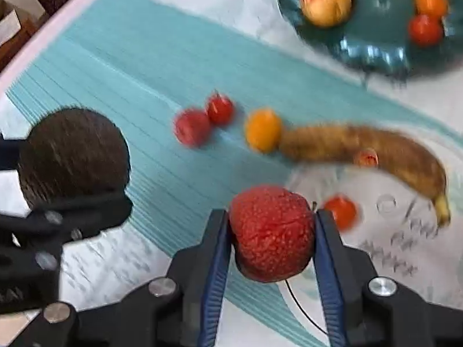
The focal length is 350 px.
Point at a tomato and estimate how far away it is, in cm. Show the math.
Position in the image: (344, 210)
Edges: (332, 196), (352, 226)
Span in the image = sqrt((352 - 332)^2 + (226 - 196)^2) = 36 px
Physical span: about 2.8 cm
Distance = focal length * physical span / span in the image = 350 * 2.8 / 36 = 27.2 cm
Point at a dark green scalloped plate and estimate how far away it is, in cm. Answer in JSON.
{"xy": [370, 41], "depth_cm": 35.7}
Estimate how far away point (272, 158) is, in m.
0.307
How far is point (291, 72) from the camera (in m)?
0.352
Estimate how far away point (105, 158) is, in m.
0.151
